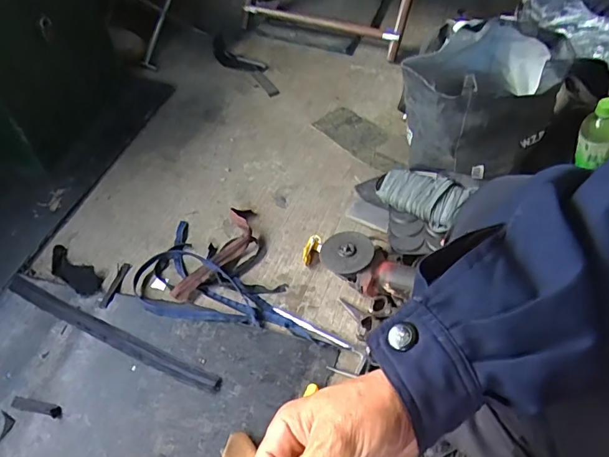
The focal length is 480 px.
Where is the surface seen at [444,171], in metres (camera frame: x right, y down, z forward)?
(0.234, -0.095, 0.797)

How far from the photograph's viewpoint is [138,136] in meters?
1.013

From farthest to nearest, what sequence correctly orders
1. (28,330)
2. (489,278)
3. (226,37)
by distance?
(226,37), (28,330), (489,278)

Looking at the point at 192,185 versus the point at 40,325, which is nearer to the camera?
the point at 40,325

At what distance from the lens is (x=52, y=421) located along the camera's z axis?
70.3cm

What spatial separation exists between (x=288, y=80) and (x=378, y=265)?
467 mm

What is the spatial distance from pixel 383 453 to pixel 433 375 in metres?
0.056

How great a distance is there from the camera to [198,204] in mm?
935

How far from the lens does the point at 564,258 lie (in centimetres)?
29.5

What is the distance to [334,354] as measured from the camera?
30.31 inches

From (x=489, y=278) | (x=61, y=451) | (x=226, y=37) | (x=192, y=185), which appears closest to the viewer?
(x=489, y=278)

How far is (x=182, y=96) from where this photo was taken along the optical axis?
1046 millimetres

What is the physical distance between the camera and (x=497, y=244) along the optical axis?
31.2 centimetres

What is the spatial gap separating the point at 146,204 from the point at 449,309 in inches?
29.14

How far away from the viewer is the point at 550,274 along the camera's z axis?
29.4cm

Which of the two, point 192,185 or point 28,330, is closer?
point 28,330

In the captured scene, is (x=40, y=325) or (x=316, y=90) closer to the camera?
(x=40, y=325)

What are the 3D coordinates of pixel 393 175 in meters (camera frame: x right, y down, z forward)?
(0.158, -0.094, 0.850)

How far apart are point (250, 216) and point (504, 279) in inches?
25.98

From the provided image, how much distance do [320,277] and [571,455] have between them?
0.531m

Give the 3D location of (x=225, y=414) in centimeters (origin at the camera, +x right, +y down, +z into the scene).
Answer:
(-11.8, 27.9, 71.5)

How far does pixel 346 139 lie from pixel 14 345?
69.1 centimetres

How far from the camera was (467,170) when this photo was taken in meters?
0.773
